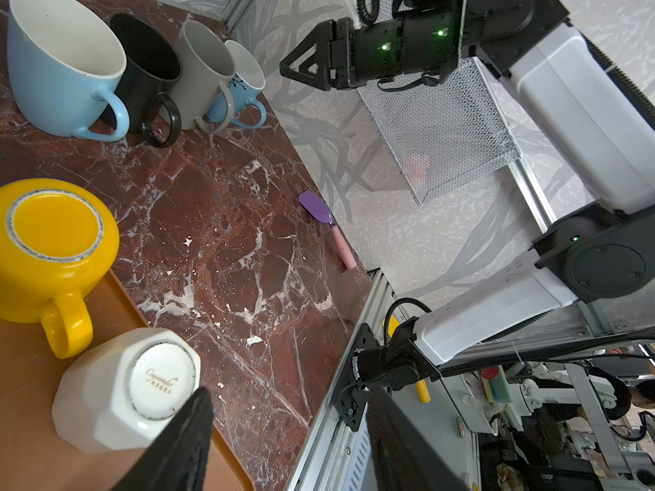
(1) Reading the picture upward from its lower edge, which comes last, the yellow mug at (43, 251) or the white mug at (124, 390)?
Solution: the yellow mug
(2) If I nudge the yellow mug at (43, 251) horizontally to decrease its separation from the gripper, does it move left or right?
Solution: right
